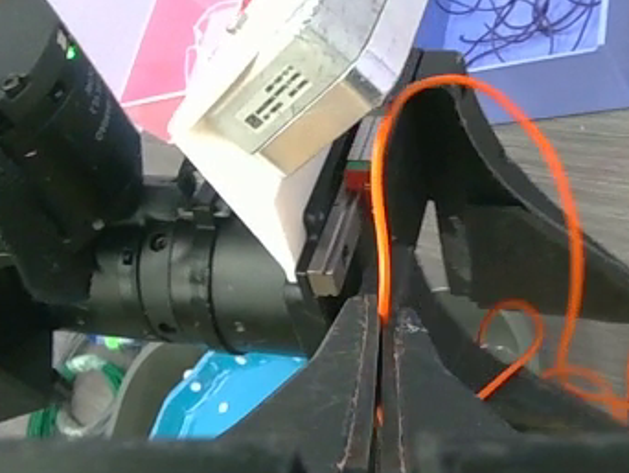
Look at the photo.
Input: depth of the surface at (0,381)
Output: 228 mm
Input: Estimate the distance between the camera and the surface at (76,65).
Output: 182 mm
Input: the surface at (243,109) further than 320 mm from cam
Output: no
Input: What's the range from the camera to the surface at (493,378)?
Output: 189 mm
